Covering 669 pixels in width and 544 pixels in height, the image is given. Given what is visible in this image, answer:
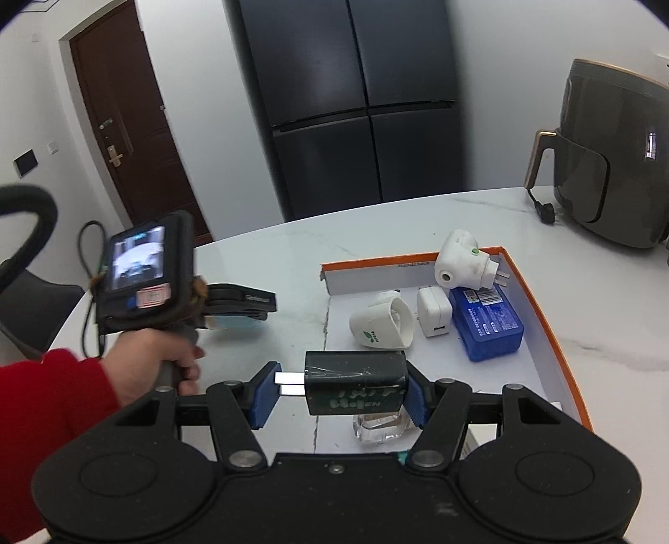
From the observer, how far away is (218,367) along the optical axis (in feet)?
1.148

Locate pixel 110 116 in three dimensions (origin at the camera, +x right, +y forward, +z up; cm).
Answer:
(-167.4, 157.1, 131.1)

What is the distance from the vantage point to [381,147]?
121.8 centimetres

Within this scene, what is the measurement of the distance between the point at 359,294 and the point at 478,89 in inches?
45.69

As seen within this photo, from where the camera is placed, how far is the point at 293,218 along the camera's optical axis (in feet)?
4.729

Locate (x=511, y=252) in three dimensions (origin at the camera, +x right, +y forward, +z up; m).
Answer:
(0.260, 0.411, 0.061)

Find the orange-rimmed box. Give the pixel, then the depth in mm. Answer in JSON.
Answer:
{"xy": [536, 312], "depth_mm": 266}

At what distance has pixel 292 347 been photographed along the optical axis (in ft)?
1.167

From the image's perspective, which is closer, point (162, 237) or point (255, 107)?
point (162, 237)

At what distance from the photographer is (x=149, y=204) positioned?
207.2 cm

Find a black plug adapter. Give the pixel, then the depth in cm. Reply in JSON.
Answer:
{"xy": [355, 387], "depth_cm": 11.5}

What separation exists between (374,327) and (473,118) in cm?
127.6

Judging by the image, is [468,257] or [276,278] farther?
[276,278]

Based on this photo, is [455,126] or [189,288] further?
[455,126]

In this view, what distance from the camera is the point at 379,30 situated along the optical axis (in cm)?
90.0

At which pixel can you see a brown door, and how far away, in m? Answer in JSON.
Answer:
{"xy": [125, 134], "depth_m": 1.694}

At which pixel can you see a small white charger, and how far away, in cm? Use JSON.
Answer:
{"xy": [435, 316], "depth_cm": 30.2}

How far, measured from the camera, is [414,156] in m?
1.251

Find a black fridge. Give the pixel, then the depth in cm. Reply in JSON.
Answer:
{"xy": [355, 105], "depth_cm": 110.4}

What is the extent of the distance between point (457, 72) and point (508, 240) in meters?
1.099

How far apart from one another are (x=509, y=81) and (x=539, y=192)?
0.628 meters

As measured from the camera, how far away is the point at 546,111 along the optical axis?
674 millimetres

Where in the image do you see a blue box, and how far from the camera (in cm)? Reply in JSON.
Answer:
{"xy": [487, 327], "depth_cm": 27.8}
